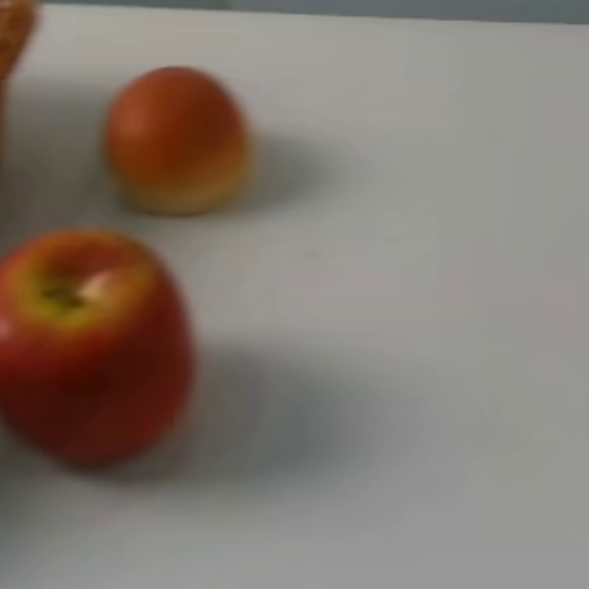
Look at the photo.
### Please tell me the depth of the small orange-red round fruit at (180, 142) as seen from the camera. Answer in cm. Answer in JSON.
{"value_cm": 54.7}

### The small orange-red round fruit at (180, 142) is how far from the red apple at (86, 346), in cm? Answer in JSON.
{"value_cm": 15.4}

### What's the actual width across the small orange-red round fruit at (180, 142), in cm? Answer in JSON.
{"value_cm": 6.5}

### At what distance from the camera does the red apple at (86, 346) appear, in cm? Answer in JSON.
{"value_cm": 42.6}

